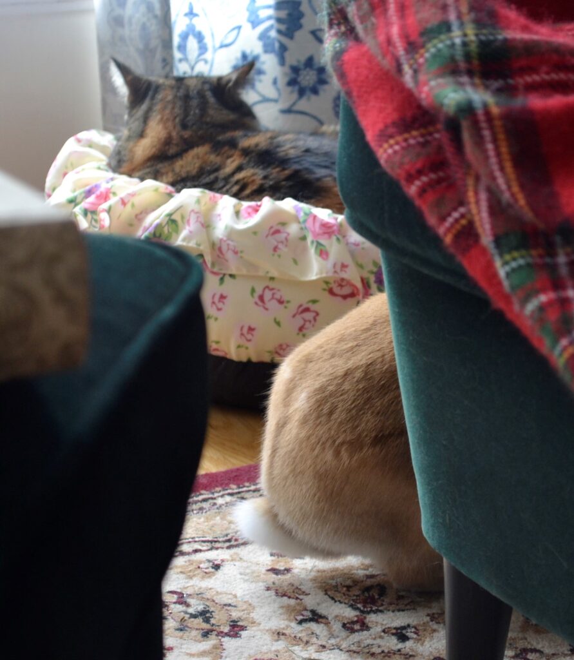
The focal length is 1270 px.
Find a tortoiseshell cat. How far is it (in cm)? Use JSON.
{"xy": [218, 141], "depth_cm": 173.0}
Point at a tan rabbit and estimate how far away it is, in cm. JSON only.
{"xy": [343, 456], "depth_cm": 110.8}
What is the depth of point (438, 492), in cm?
98.0
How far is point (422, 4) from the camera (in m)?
0.846
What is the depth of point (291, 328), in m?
1.563
